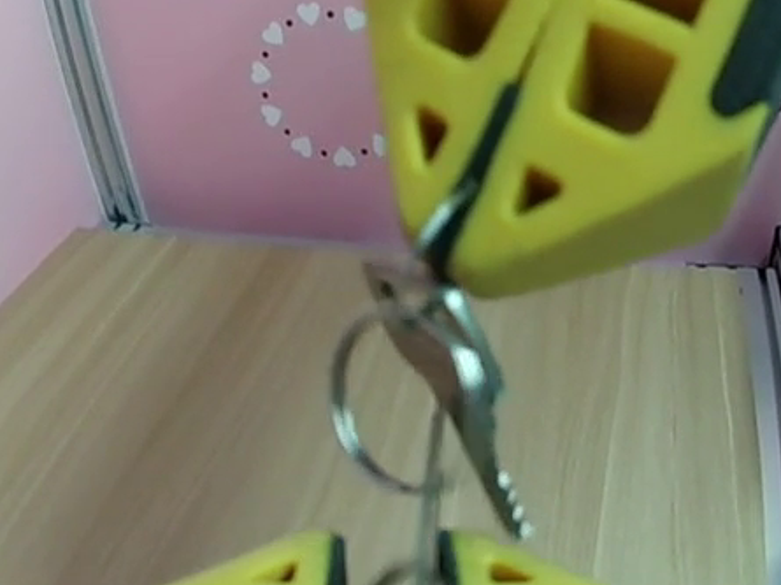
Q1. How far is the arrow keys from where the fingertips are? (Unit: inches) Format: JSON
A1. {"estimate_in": null}

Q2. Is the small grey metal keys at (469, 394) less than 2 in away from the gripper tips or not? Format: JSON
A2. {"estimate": true}

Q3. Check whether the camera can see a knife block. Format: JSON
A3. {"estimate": false}

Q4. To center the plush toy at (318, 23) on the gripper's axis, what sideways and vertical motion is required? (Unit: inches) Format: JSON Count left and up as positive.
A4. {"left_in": null, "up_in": null}

